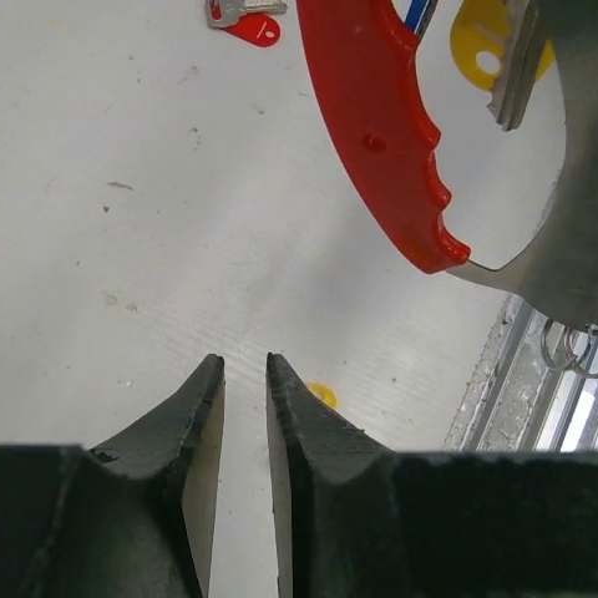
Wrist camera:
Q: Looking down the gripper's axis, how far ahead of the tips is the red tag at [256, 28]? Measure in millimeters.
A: 255 mm
